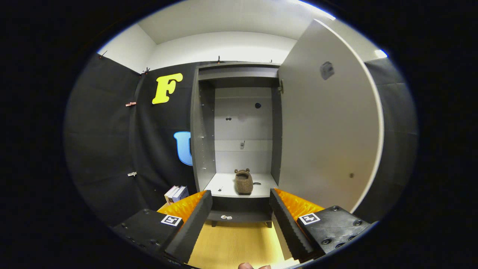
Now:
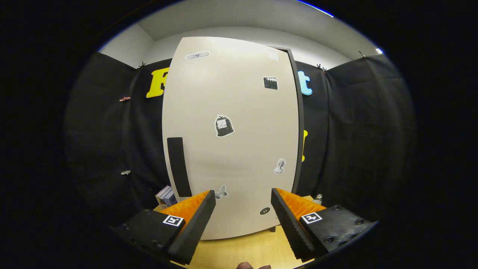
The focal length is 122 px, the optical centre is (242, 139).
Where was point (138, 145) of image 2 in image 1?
[145, 148]
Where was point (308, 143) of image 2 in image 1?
hidden
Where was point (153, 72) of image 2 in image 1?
[158, 79]
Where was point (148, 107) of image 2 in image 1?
[154, 113]
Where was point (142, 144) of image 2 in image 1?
[149, 147]
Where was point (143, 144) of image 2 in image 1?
[151, 147]
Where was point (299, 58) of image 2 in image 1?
hidden
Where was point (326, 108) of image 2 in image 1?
hidden
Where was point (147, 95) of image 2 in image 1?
[153, 101]
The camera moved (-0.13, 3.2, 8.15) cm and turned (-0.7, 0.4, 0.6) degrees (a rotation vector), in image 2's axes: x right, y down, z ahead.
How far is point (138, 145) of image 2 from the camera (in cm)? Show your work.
In image 1: (145, 148)
Lens distortion: too large to triangulate
Depth by eye ~ 68.6 cm
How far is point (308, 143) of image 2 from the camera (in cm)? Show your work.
In image 1: hidden, so can't triangulate
Depth by eye ~ 93.2 cm
